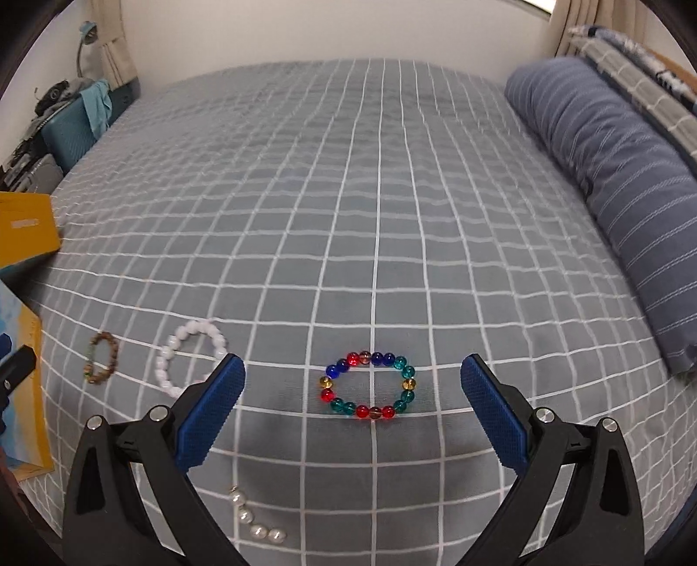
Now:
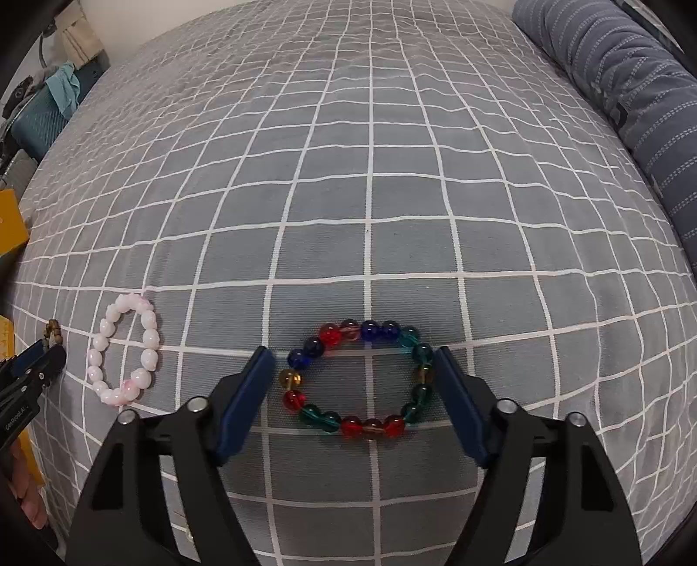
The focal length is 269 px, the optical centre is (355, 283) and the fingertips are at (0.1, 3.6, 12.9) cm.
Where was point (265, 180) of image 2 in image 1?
[304, 255]
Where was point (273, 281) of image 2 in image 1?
[314, 324]
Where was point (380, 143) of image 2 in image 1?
[384, 233]
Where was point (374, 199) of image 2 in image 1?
[378, 275]
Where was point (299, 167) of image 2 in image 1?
[328, 248]
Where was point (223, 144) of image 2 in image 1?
[267, 218]
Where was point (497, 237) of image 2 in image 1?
[457, 302]
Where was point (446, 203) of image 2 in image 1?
[425, 280]
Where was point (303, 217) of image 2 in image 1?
[332, 285]
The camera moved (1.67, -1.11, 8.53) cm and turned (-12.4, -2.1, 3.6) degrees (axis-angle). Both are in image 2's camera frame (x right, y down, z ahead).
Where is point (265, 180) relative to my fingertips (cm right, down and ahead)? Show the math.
Match in image 1: (304, 255)
Lens distortion: too large to triangulate
Estimated depth ≈ 16.6 cm
Right of the camera ≈ -6.1 cm
Down from the camera ≈ -7.0 cm
Offset = (right, down, depth) − fingertips = (-6.1, -7.0, 16.6) − (0.1, 3.6, 12.9) = (-6.2, -10.6, 3.7) cm
Between the fingers? no
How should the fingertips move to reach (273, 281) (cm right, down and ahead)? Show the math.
Match in image 1: (314, 324)
Lens distortion: small
With the camera's turn undone = (314, 324) rotated by (12.4, 2.1, -3.6) degrees = (325, 268)
Parallax in x = 325 − 273 = 52 px
Pixels from centre = 325 − 355 = -30 px
Depth = (focal length × move right − pixels from centre × move ahead) ÷ parallax = (269 × 1.67 − (-30) × 8.53) ÷ 52 = (449.23 − (-255.9)) ÷ 52 = 705.13 ÷ 52 = 13.6 cm
Right of the camera ≈ -4.3 cm
Down from the camera ≈ -0.1 cm
Offset = (right, down, depth) − fingertips = (-4.3, -0.1, 13.6) − (0.1, 3.6, 12.9) = (-4.4, -3.7, 0.7) cm
Between the fingers? no
